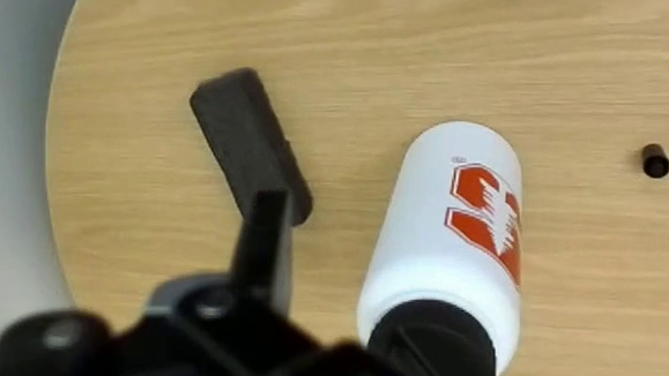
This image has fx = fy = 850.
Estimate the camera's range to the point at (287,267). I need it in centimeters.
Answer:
14.5 cm
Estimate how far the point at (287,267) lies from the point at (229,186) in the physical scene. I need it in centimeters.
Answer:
53.0 cm
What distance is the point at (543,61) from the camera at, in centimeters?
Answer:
59.0 cm
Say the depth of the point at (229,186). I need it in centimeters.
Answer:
67.0 cm
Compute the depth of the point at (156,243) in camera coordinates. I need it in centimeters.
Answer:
72.9 cm
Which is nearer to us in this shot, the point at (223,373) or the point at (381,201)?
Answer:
the point at (223,373)
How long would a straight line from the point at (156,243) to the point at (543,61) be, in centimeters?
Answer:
35.6 cm
